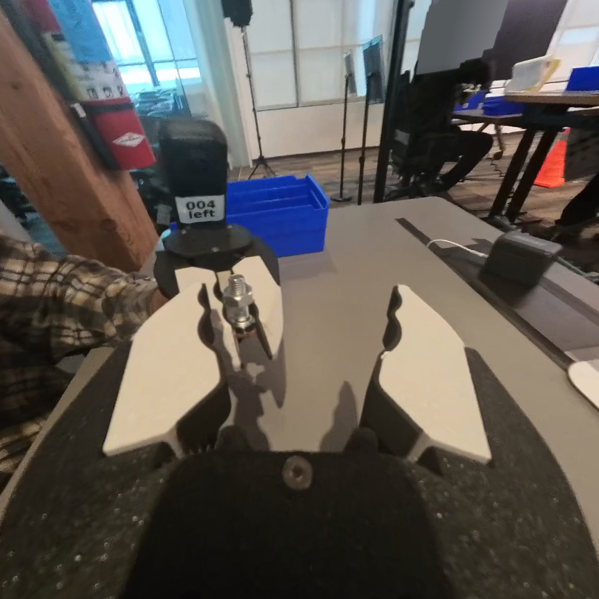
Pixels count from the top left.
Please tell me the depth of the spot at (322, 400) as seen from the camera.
27.6 cm
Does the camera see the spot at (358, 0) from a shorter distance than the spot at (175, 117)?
no
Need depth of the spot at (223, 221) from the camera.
24.4 cm
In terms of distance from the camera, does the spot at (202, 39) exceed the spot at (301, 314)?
yes
